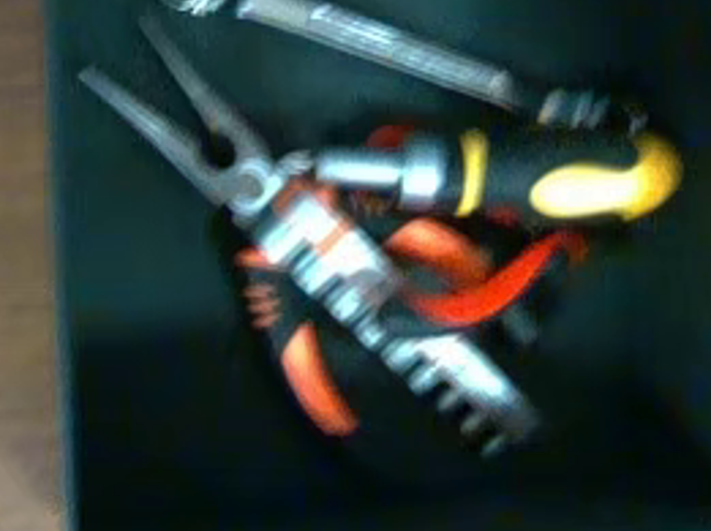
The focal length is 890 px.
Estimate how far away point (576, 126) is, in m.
0.268
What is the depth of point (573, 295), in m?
0.308
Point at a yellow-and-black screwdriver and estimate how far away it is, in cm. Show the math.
Pixel: (538, 172)
Opposite edges: (314, 175), (679, 175)
Span in pixels = 679 - 314 = 365 px
True span: about 11.1 cm
Distance from the camera = focal length * true span / span in pixels = 890 * 11.1 / 365 = 27.1 cm
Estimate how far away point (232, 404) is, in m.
0.288
